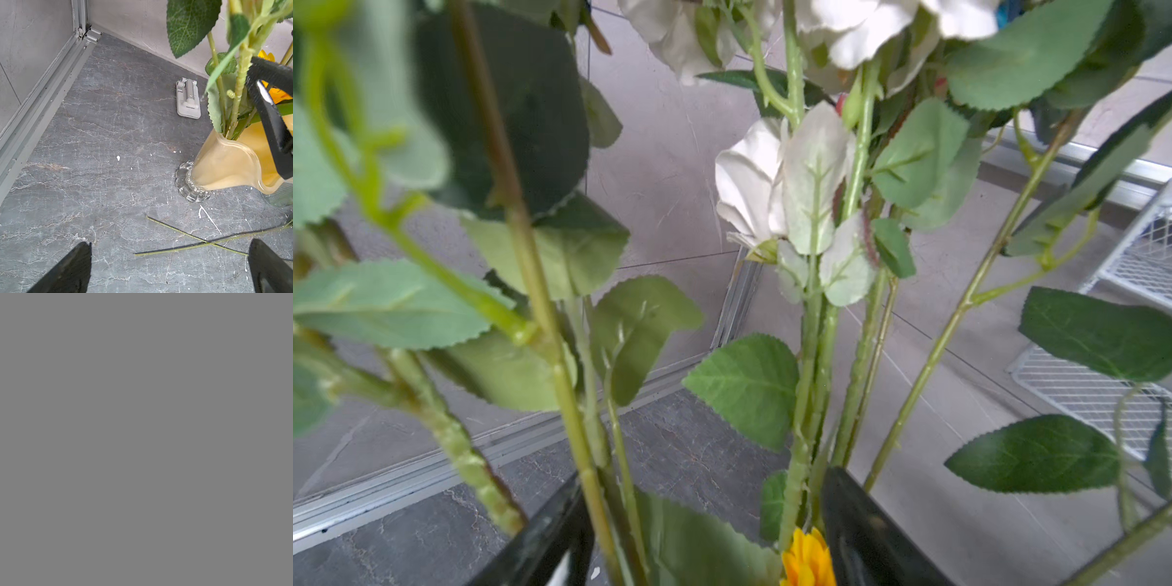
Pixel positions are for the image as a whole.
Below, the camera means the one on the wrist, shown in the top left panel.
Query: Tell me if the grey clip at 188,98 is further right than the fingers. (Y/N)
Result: Y
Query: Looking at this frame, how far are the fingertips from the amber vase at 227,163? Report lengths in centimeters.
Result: Around 17 centimeters
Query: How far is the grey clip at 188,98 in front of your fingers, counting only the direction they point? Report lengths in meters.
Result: Around 0.44 meters
